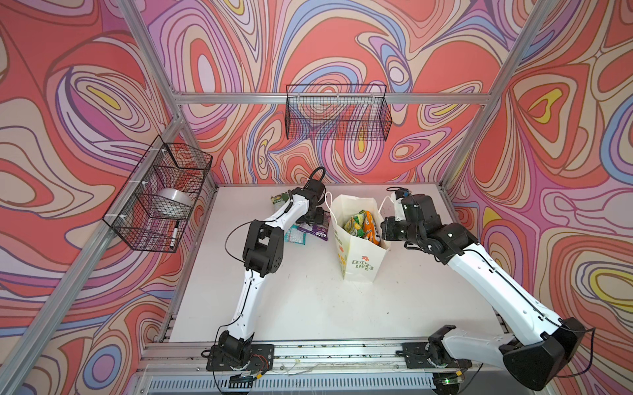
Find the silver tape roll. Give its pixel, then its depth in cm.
(176, 197), 74.8 cm
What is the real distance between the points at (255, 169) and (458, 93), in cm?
92.9
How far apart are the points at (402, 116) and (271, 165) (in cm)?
63.4
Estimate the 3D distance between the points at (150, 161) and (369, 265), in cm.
78.9
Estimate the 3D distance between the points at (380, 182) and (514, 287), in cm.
88.0
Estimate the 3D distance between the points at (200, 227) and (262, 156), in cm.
44.4
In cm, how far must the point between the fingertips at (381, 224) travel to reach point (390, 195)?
10.8
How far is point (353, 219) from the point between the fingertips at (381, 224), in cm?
12.7
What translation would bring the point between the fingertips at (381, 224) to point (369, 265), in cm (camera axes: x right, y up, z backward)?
-3.1, -14.1, -3.8
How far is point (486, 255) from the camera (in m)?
0.478
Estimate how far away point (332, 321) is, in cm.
82.9
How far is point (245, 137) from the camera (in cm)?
107.9
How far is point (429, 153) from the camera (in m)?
1.153
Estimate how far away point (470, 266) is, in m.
0.468
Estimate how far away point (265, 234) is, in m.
0.661
